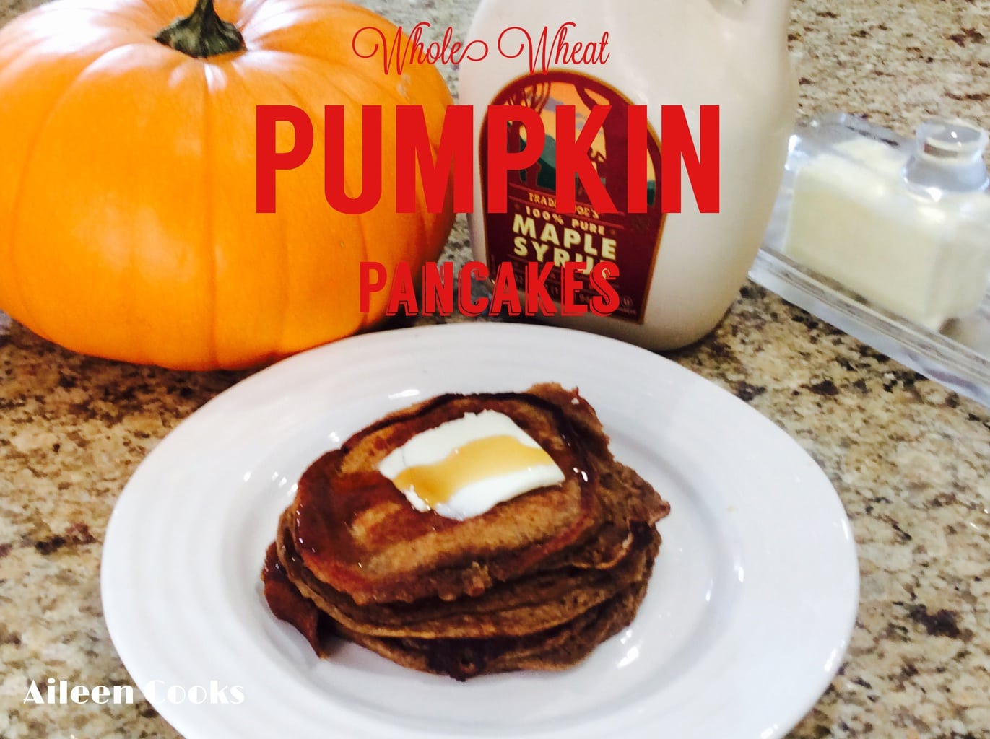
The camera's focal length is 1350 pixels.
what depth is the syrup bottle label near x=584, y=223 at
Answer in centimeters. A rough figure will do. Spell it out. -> Forty-nine centimetres
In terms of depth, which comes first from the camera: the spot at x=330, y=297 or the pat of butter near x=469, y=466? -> The pat of butter near x=469, y=466
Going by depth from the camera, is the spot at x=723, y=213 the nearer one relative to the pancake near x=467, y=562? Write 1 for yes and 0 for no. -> 0
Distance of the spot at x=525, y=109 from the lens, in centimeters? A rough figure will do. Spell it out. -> Forty-eight centimetres
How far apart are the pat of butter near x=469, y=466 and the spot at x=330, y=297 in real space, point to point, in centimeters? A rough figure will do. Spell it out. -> Ten centimetres
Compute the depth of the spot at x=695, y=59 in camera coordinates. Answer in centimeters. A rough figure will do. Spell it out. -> Forty-four centimetres
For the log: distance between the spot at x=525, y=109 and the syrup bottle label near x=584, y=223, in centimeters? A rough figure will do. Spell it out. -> Five centimetres
